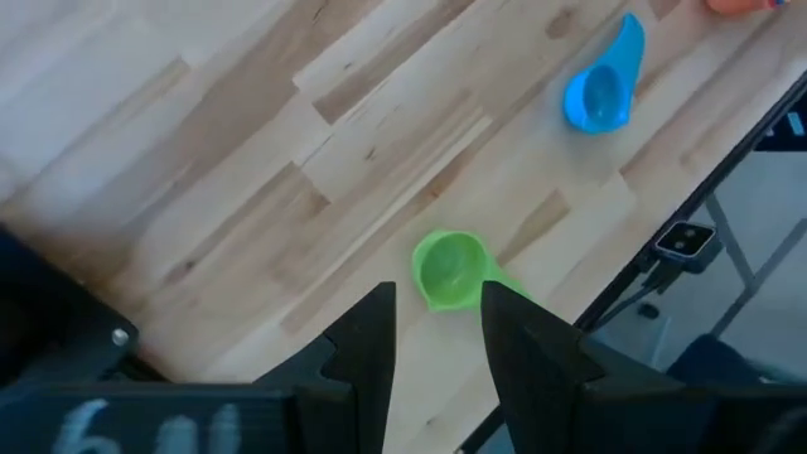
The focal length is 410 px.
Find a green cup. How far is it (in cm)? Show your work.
Location: (455, 264)
Opposite edges: (460, 232), (475, 306)
Span in pixels = √((475 - 460)² + (306 - 232)²) = 76 px
Real span ≈ 6.4 cm
Distance = focal length · real span / span in pixels = 410 · 6.4 / 76 = 34.5 cm
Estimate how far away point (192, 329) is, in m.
0.308
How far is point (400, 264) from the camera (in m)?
0.357
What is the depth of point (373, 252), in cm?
34.7
